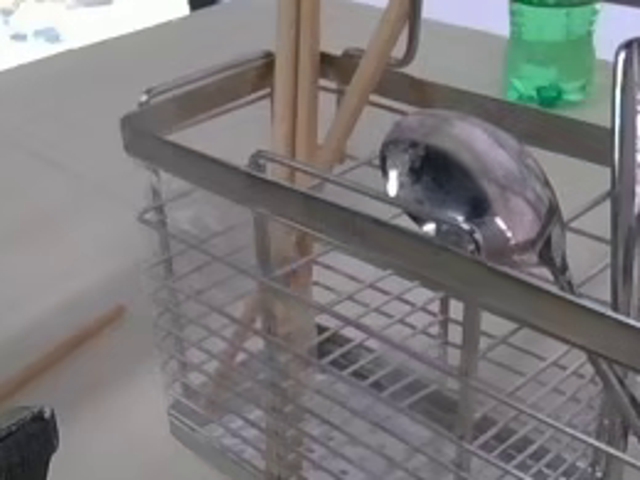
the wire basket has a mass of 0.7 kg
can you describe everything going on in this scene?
a metal wire basket sits on a pale tabletop, holding some wooden sticks that look like chopsticks and a shiny metal utensil with a rounded head. another wooden stick lies on the table to the left, and the bottom of a green see-through bottle is visible behind the basket. a bit of something black pokes in at the lower left corner, probably part of the gripper.
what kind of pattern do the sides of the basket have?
the sides are made of thin wires running in rows, with gaps between them.
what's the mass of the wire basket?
0.7 kg
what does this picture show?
it's a close view of a wire utensil basket on a light table, with wooden sticks and a shiny metal utensil in it.
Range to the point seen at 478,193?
24.9 centimeters.
